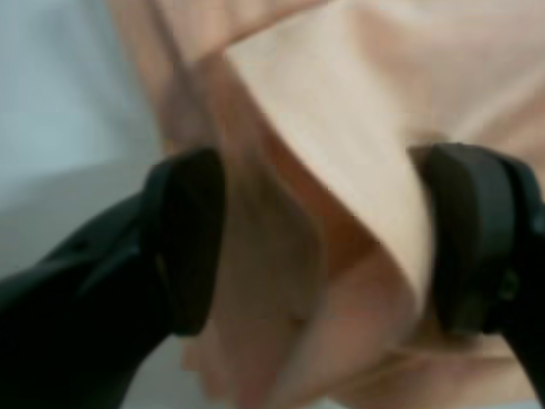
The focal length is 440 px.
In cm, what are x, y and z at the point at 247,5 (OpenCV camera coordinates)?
(-0.7, -5.7, 12.8)

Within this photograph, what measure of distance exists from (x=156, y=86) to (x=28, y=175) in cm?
5.1

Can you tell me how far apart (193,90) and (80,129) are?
39 mm

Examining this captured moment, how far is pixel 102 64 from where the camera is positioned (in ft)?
0.452

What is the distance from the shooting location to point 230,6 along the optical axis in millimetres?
128

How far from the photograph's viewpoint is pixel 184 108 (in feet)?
0.433

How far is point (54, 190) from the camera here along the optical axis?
149 millimetres

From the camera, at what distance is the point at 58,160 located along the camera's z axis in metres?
0.147

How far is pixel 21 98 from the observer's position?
0.145m

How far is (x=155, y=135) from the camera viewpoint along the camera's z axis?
0.453 ft

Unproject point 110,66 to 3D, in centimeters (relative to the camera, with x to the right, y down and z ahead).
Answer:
(-4.7, -4.1, 13.7)

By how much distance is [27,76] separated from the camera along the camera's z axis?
143 mm

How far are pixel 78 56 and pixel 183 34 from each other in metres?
0.034

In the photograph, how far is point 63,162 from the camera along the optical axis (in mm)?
147

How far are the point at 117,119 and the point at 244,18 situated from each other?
0.161ft

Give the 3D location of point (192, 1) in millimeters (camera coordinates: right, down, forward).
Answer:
(-22, -57, 127)
